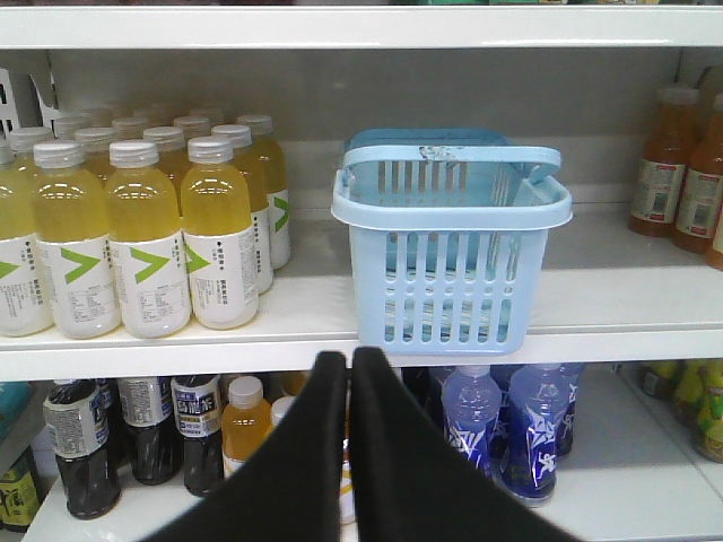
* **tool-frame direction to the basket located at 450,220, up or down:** down
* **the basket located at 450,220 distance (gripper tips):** 0.32 meters
